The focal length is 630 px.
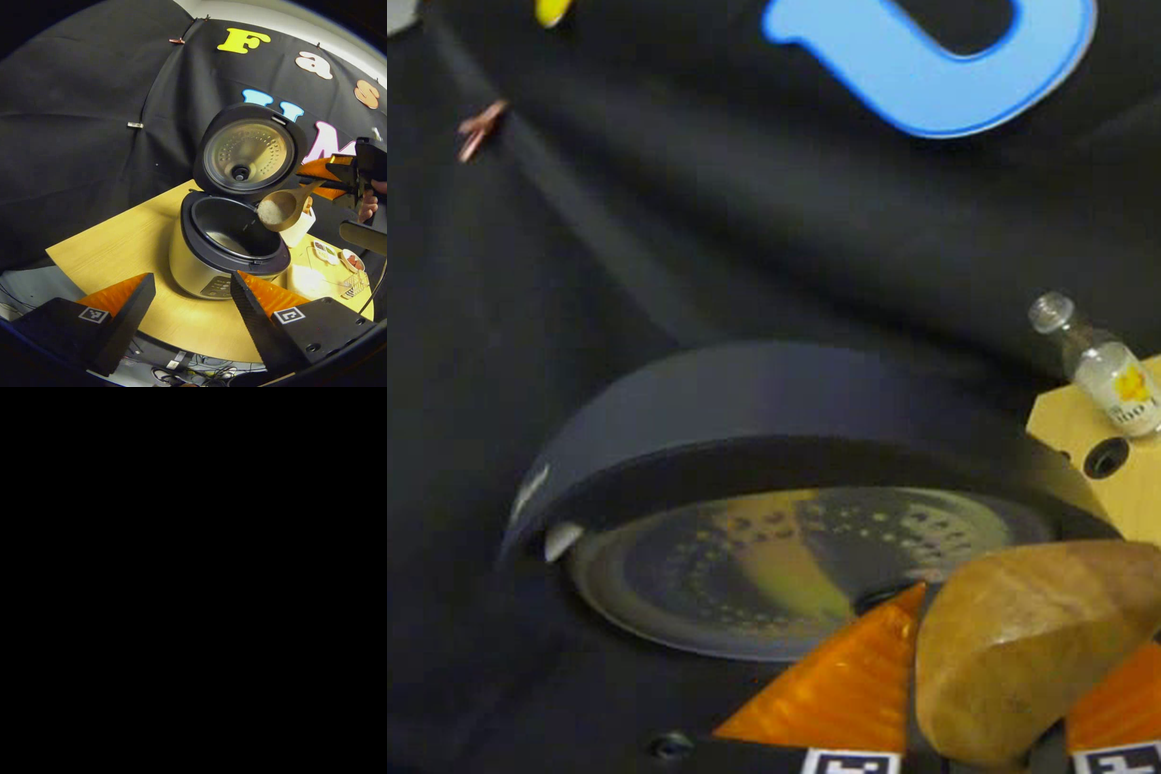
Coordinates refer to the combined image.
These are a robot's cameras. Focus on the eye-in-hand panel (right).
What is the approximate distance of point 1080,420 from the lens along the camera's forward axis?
0.616m

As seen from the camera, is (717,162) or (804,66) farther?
(717,162)

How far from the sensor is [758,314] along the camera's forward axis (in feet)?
2.690

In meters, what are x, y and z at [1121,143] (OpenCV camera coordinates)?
(0.307, -0.255, 0.449)

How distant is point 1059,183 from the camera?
1.686 feet

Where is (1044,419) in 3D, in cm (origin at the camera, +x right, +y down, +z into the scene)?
(31.8, 4.9, 67.7)

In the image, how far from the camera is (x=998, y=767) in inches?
2.88

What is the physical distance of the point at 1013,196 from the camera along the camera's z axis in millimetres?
556

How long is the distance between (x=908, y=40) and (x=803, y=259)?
0.319 m

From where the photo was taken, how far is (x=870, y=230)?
2.168 feet

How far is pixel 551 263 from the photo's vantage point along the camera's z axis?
34.01 inches

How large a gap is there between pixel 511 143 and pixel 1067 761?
0.911 metres

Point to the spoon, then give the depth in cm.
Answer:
(1040,647), 6.8 cm

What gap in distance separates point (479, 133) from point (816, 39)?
53.2 cm

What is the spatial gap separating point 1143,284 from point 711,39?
575 millimetres

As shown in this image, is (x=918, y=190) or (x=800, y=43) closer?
(x=800, y=43)

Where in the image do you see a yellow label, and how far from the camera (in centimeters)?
(1108, 370), 45.4 centimeters

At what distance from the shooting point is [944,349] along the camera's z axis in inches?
29.99

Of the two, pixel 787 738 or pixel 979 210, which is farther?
pixel 979 210
